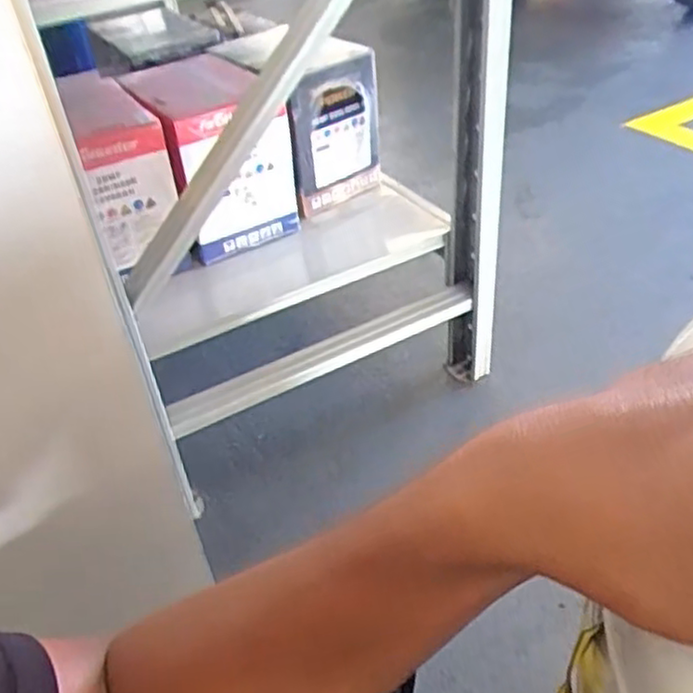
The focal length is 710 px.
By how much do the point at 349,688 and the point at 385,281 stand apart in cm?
133.6

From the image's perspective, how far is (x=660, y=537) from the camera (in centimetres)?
16.1

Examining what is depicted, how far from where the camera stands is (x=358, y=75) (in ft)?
3.742

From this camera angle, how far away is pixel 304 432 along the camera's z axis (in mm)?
1213

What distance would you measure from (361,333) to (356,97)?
1.285 ft

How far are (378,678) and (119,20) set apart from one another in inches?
55.63

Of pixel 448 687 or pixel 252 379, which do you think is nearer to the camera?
pixel 448 687

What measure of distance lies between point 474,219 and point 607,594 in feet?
3.273

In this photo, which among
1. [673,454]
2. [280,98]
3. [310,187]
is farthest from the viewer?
[310,187]

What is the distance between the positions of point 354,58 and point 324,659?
1045mm

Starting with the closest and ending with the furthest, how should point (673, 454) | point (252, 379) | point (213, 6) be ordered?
point (673, 454), point (252, 379), point (213, 6)

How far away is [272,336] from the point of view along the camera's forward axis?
1.367m

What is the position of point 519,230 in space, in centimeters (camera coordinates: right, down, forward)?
(41.9, -28.0, 171.8)

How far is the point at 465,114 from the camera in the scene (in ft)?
3.575

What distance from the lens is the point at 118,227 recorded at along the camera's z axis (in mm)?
1014

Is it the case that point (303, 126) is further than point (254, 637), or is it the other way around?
point (303, 126)

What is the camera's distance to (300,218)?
118.8cm

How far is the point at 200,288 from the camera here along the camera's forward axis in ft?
3.789

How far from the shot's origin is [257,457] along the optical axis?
1213 millimetres

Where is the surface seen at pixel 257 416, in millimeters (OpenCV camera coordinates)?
(-148, 117, 1181)

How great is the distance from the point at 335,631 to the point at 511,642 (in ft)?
2.406

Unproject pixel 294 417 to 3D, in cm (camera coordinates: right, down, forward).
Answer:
(-8.8, 11.9, 119.3)

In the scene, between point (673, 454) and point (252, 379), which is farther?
point (252, 379)
